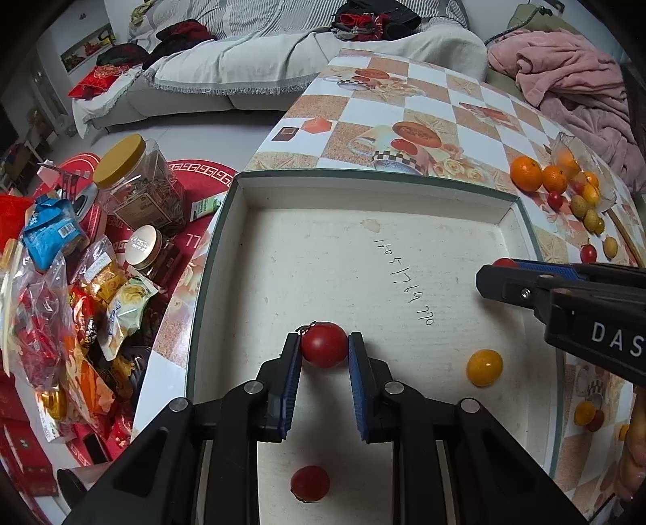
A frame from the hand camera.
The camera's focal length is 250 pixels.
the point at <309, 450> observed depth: 11.0 centimeters
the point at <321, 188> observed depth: 15.7 centimeters
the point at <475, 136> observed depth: 22.1 centimeters
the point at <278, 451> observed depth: 10.9 centimeters
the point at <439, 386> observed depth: 12.2 centimeters
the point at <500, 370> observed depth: 10.8 centimeters
